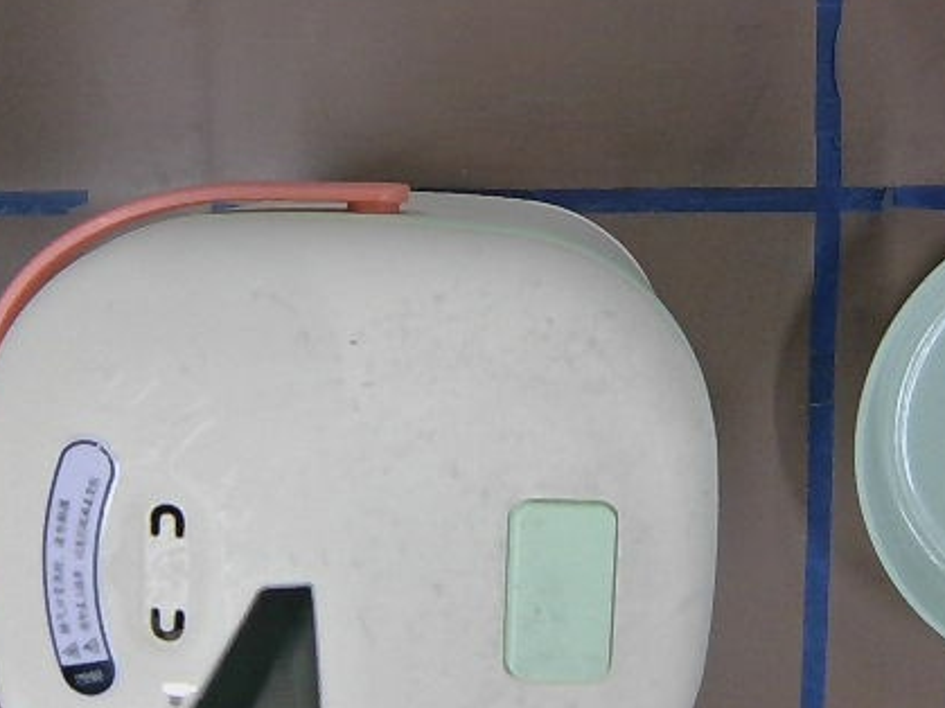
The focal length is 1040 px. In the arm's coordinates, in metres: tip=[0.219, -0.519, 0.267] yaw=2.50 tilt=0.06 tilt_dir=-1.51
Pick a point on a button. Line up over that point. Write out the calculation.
Button: at (562, 540)
Going straight down, the gripper lands at: (617, 452)
Offset right in the picture ≈ -0.014 m
Offset up in the picture ≈ -0.020 m
Picture right, in the arm's axes = (cos(yaw), sin(yaw)) = (cos(2.50), sin(2.50)) = (-0.801, 0.598)
Picture up, in the arm's axes = (-sin(yaw), cos(yaw)) = (-0.598, -0.801)
Move = offset right · picture right + offset up · picture up = -0.014 · (-0.801, 0.598) + (-0.020) · (-0.598, -0.801) = (0.023, 0.008) m
Target = tip + move = (0.219, -0.519) + (0.023, 0.008) = (0.242, -0.511) m
Length of the move = √(0.023² + 0.008²) = 0.024 m
Already lined up (within 0.02 m)? 0.024 ≥ 0.02, so no
